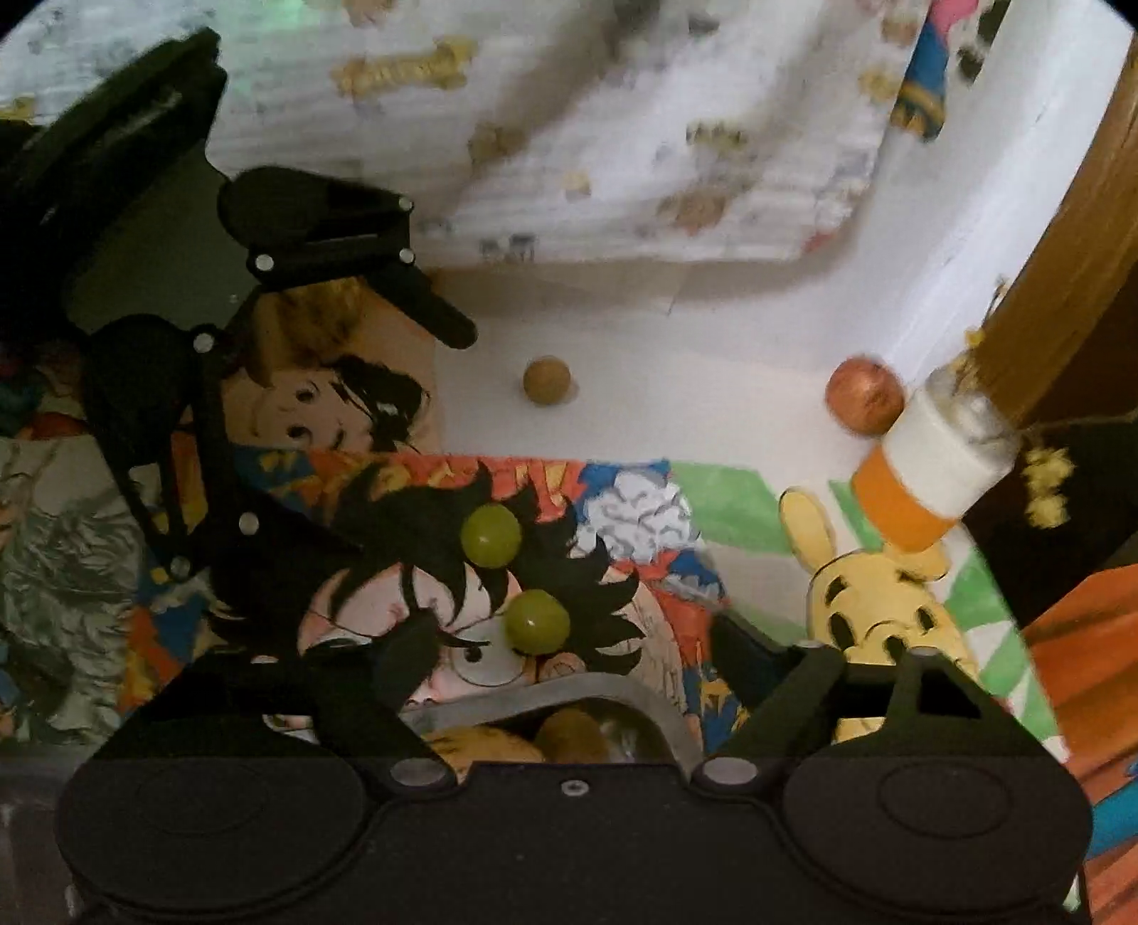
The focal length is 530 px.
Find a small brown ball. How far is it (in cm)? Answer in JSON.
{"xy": [547, 380], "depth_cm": 29.0}
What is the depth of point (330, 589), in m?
0.194
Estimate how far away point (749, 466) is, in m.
0.319
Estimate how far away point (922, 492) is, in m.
0.278
